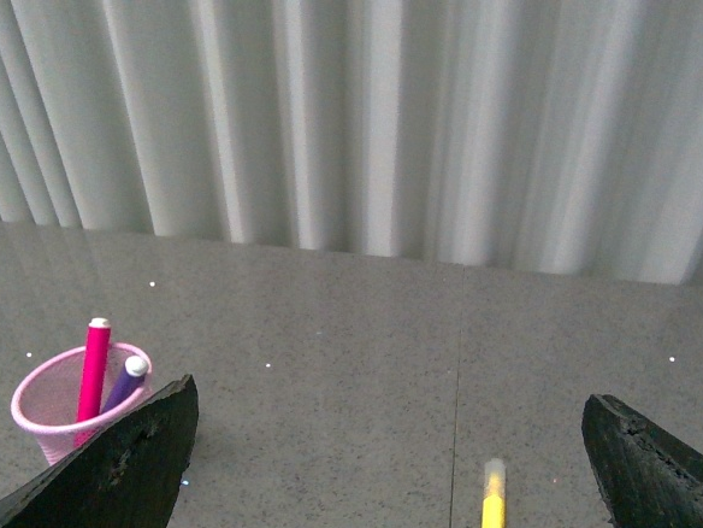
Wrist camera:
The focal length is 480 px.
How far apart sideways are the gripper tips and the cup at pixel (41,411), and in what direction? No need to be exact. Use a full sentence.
Taken left-right from the claw, the cup at pixel (41,411) is located 22 cm left.
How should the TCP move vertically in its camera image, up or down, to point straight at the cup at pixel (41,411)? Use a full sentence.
To point right at the cup at pixel (41,411), the image-frame shift for the gripper is down.
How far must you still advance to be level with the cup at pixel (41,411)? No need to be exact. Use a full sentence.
The cup at pixel (41,411) lies ahead of the gripper tips, along the gripper axis, by 17 cm.
